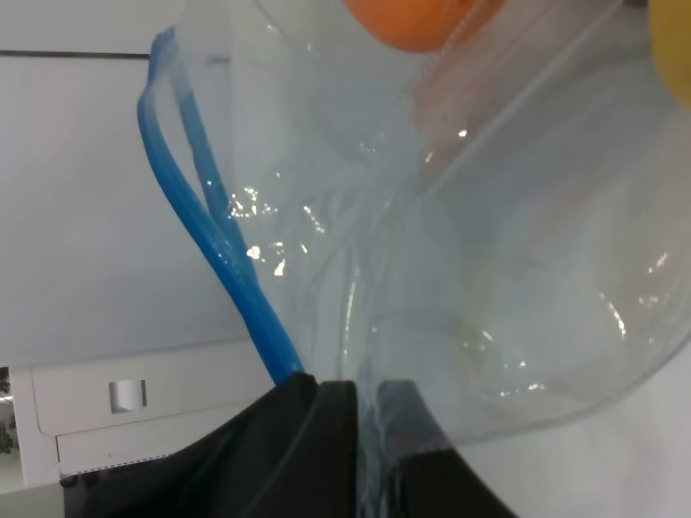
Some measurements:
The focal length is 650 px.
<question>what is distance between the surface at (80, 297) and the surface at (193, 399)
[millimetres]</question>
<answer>The segment joining the surface at (80, 297) and the surface at (193, 399) has a length of 361 mm.</answer>
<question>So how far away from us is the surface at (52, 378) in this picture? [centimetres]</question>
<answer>The surface at (52, 378) is at a depth of 101.3 cm.</answer>
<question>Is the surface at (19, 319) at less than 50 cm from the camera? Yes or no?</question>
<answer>no</answer>
